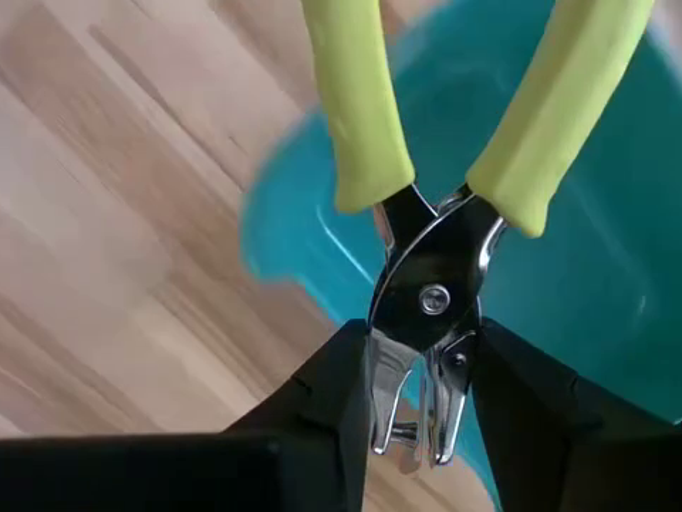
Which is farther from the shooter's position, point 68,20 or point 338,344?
point 68,20

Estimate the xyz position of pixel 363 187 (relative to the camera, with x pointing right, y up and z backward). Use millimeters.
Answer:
(4, 13, -86)

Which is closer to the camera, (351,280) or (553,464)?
(553,464)

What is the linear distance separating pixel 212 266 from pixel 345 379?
0.173m

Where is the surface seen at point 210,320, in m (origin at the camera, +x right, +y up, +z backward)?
(-0.065, -0.033, -0.241)

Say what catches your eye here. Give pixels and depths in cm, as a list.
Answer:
- scissors [434, 290]: 9.2 cm

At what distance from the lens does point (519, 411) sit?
71 mm

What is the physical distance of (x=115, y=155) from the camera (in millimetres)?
224

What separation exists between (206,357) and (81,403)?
0.232ft

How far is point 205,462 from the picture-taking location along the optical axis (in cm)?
3.6

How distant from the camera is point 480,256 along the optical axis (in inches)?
3.53

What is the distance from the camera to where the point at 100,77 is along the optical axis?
216 millimetres

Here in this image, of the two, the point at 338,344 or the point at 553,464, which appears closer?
the point at 553,464

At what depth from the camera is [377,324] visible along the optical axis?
0.097 metres

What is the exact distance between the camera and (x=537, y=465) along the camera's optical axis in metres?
0.066

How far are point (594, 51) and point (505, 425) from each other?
0.067m

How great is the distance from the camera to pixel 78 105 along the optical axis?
8.62 inches

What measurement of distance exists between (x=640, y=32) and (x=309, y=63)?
0.518ft
